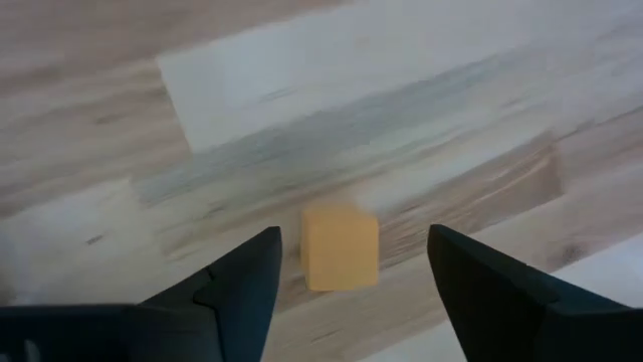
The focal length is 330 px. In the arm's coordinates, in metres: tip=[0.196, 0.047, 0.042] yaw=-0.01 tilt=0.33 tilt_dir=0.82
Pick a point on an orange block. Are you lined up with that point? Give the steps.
Orange block: at (340, 249)
Going straight down, the gripper lands at: (334, 223)
Gap right in the image ≈ 0.003 m
Gap up in the image ≈ -0.011 m
Image right, in the arm's axes = (cos(yaw), sin(yaw)) = (cos(-0.01), sin(-0.01)) = (1.000, -0.010)
Image up, in the arm's axes = (-sin(yaw), cos(yaw)) = (0.010, 1.000)
Move = gap right × image right + gap up × image up = 0.003 × (1.000, -0.010) + (-0.011) × (0.010, 1.000) = (0.003, -0.011) m
Goal = tip + move = (0.196, 0.047) + (0.003, -0.011) = (0.199, 0.036) m
Length of the move = √(0.003² + (-0.011)²) = 0.011 m
Lined up (within 0.02 m)? 0.011 < 0.02, so yes
